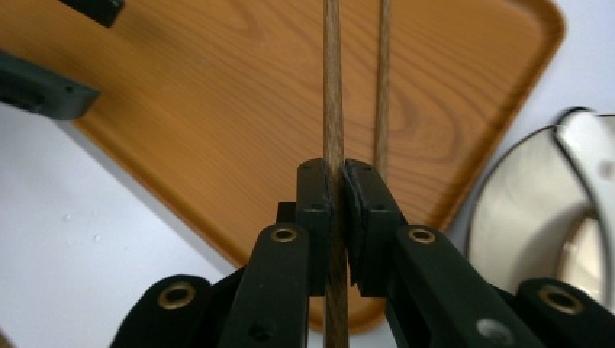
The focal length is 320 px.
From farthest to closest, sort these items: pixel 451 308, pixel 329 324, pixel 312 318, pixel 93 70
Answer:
pixel 93 70 > pixel 312 318 > pixel 329 324 > pixel 451 308

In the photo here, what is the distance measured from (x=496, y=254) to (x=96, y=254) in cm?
20.0

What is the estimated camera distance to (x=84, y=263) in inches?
6.43

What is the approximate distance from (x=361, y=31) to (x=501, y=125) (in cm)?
10.8

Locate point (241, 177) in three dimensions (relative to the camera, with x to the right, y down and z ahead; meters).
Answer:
(-0.037, 0.002, 0.178)

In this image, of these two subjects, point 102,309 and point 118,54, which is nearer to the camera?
point 102,309

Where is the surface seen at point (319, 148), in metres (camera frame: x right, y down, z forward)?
(0.008, -0.015, 0.185)

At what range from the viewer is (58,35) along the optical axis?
8.37 inches

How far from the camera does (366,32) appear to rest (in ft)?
0.705

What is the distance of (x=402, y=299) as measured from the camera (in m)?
0.071

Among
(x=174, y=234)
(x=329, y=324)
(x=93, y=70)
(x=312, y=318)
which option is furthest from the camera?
(x=93, y=70)

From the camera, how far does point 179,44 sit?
0.211 meters

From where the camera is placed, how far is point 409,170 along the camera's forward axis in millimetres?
180

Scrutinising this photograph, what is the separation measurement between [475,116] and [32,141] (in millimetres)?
268

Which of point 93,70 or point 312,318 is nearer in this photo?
point 312,318

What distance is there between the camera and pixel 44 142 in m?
0.186

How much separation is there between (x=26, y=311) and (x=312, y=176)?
0.168m

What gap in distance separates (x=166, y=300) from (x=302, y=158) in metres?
0.131

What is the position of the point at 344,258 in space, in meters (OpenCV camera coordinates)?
(0.011, 0.025, 0.092)

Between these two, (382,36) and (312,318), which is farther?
(382,36)

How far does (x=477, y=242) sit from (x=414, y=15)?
6.46 inches

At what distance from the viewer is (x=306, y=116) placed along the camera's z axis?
0.192 m

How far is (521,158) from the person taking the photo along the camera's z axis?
6.12 inches
